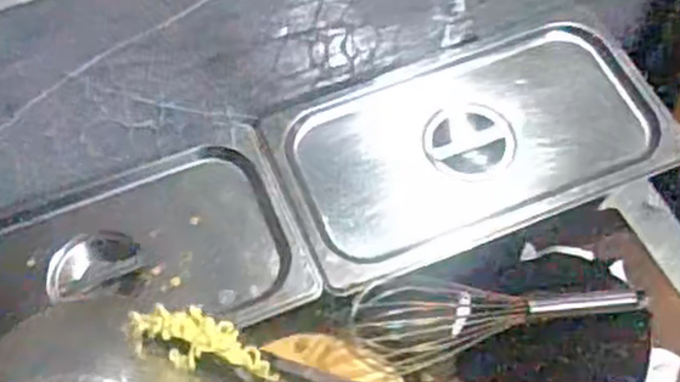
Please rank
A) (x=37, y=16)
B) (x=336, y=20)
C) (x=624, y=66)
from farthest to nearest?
(x=624, y=66) → (x=336, y=20) → (x=37, y=16)

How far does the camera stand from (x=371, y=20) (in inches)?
26.39

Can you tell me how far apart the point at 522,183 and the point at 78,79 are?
1.193 ft

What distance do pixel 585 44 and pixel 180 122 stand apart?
0.359 m

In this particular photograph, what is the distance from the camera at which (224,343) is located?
42.6cm

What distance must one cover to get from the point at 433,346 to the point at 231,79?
0.263m

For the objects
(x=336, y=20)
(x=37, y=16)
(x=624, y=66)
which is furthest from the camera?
(x=624, y=66)

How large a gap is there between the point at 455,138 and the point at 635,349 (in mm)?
231

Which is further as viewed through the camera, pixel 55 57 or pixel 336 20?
pixel 336 20

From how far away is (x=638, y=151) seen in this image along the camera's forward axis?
69.8 centimetres

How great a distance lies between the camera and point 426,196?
2.292 feet

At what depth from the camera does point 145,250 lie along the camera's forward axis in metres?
0.655

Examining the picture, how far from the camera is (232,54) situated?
0.630m

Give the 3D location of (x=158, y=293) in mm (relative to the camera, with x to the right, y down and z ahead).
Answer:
(-140, 80, 633)

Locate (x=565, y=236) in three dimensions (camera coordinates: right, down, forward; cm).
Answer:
(20.6, 4.2, 77.4)

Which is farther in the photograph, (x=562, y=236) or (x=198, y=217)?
(x=562, y=236)

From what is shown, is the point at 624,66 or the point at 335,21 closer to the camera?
the point at 335,21

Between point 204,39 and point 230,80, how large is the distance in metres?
0.058

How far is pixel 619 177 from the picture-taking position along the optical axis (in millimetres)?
696

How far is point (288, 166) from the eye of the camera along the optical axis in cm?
68.8

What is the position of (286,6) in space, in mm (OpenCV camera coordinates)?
(-40, -139, 618)

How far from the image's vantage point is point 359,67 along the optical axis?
71.3 cm

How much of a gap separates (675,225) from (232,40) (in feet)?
1.593
